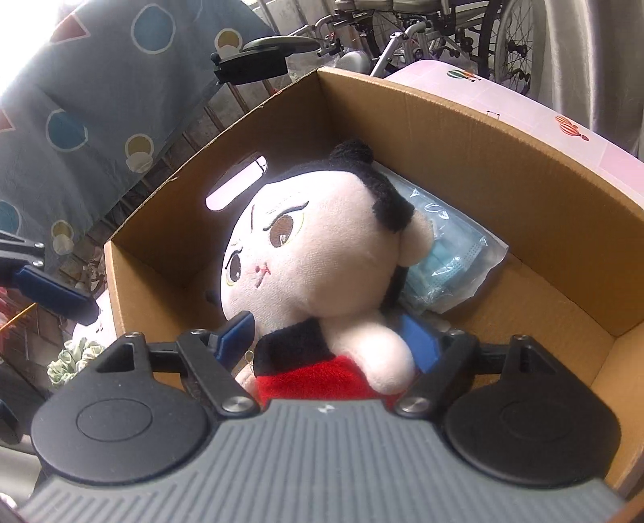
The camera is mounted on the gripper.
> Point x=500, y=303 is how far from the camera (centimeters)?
Somewhere near 21.5 cm.
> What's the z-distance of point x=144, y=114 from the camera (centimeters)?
Somewhere near 105.6 cm.
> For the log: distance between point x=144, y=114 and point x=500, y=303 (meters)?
Around 1.436 m.
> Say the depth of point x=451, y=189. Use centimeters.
Roughly 25.4 cm.
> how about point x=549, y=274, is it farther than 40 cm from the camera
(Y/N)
N
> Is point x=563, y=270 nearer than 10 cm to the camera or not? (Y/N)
N
